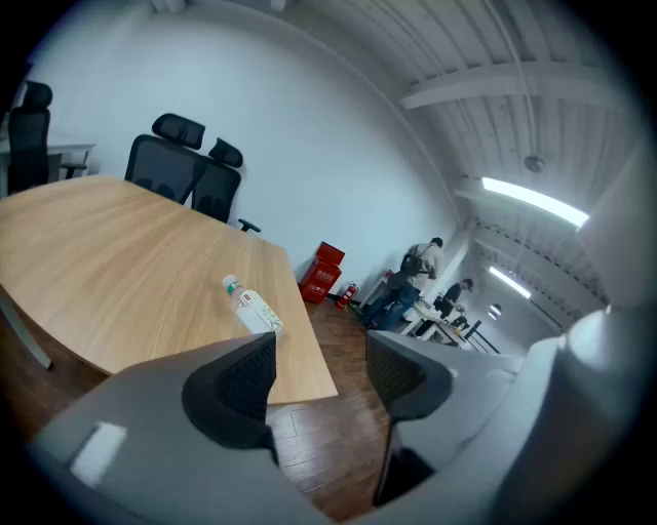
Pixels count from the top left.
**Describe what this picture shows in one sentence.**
A fisheye view of an office-like room shows a wooden table with a labelled bottle on it, black mesh chairs around it, and people near another table in the background.

**What's the depth of the bottle near (x=253, y=305) in this frame in cm? Roughly is fine.**
roughly 29 centimetres

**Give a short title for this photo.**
Wooden Table in a Shared Workspace

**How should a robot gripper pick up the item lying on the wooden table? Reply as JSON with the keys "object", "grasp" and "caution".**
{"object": "bottle", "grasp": "close the jaws across the sides of its body", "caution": "grip gently so it is not crushed and does not roll away"}

